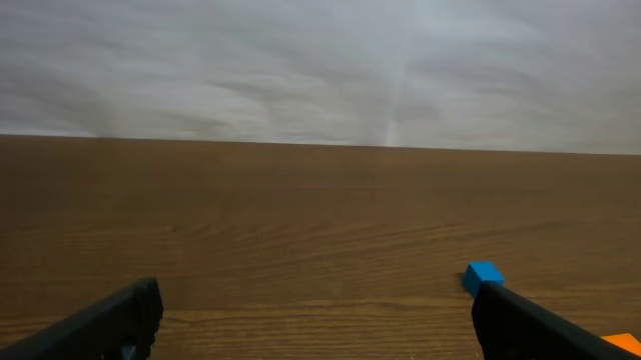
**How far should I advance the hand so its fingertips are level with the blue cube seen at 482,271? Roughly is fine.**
8 inches

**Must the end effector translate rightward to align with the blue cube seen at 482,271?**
yes

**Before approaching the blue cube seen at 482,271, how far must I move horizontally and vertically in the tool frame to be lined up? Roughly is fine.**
6 inches to the right, then 6 inches down

